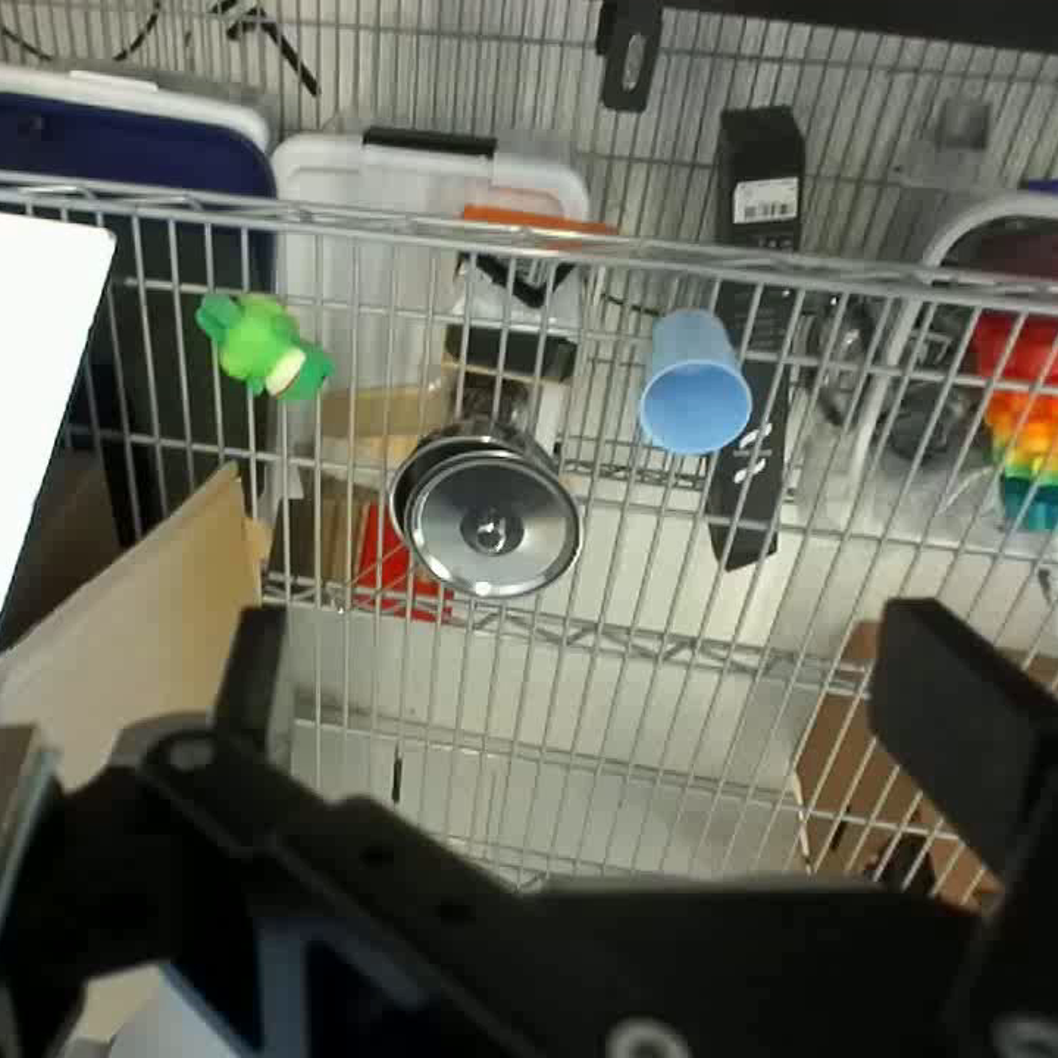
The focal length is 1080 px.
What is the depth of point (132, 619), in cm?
58.7
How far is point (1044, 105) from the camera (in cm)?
102.1
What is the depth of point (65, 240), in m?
0.581
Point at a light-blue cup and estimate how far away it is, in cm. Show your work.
Location: (692, 353)
Opposite edges: (686, 454), (713, 314)
Size in pixels = √((713 - 686)² + (454 - 314)²) = 143 px
Physical size ≈ 7.1 cm
Distance from the camera = focal length × physical size / size in pixels = 1080 × 7.1 / 143 = 53.6 cm
